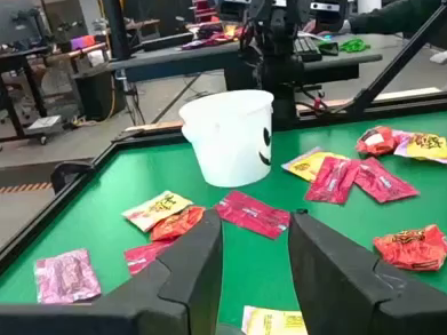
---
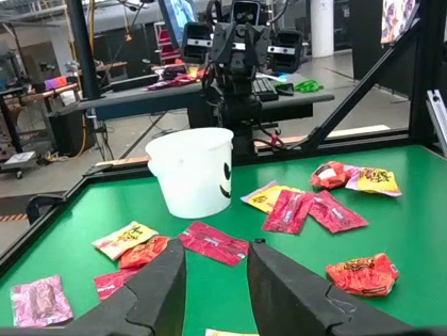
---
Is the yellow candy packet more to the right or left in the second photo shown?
right
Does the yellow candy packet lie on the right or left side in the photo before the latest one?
right
